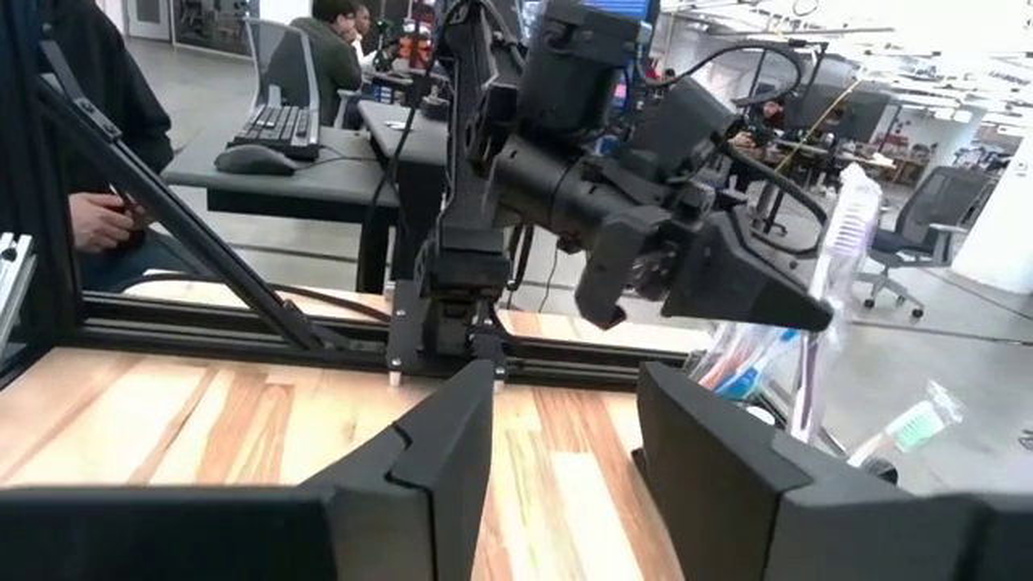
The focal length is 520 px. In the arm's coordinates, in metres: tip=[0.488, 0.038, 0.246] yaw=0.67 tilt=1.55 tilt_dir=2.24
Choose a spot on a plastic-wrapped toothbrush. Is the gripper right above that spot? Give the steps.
Plastic-wrapped toothbrush: at (856, 215)
Where the gripper would land: below the picture
Gap right in the picture ≈ 0.145 m
Gap up in the picture ≈ 0.145 m
Picture right, in the arm's axes = (cos(yaw), sin(yaw)) = (cos(0.67), sin(0.67)) = (0.784, 0.621)
Picture up, in the arm's axes = (-sin(yaw), cos(yaw)) = (-0.621, 0.784)
Move = gap right × picture right + gap up × picture up = 0.145 × (0.784, 0.621) + 0.145 × (-0.621, 0.784) = (0.024, 0.204) m
Goal = tip + move = (0.488, 0.038) + (0.024, 0.204) = (0.512, 0.242) m
Length of the move = √(0.024² + 0.204²) = 0.205 m
Lined up (within 0.02 m)? 0.205 ≥ 0.02, so no
